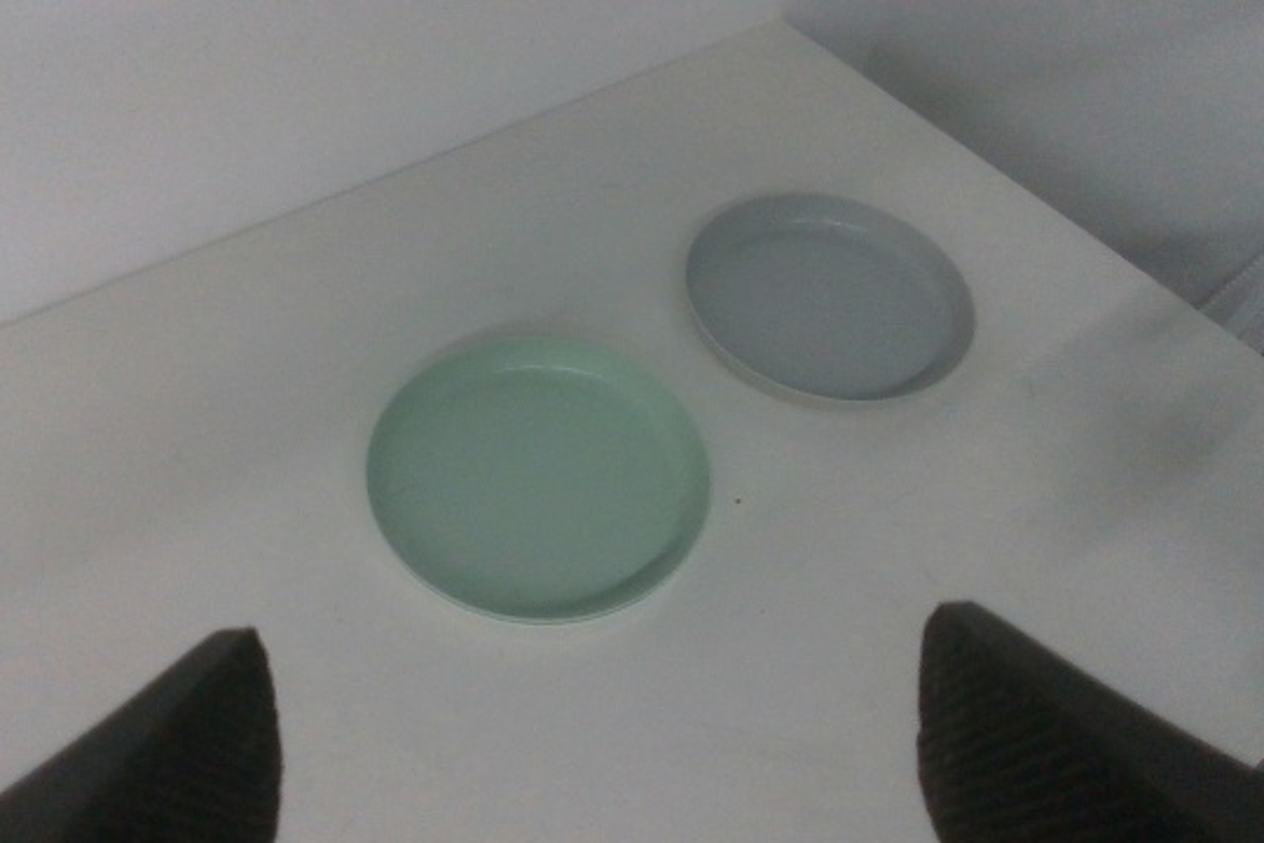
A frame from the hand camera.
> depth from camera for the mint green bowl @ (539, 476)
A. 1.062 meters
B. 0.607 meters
B
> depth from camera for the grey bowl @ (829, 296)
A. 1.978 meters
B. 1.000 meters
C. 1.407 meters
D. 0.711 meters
D
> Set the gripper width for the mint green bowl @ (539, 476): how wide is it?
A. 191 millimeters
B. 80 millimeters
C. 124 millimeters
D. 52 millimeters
A
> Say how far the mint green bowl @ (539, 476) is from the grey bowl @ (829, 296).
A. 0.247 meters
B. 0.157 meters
A
